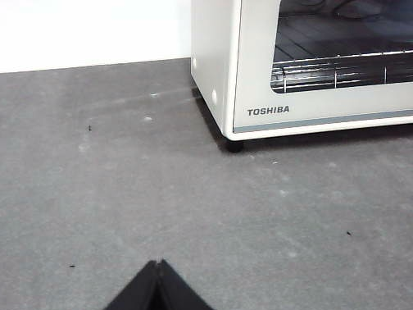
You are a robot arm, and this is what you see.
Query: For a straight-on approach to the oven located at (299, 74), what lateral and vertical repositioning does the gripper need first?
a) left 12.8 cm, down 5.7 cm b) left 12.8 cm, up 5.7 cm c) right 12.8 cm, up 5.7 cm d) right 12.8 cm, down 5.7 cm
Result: c)
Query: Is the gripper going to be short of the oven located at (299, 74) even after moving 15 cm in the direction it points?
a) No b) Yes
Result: b)
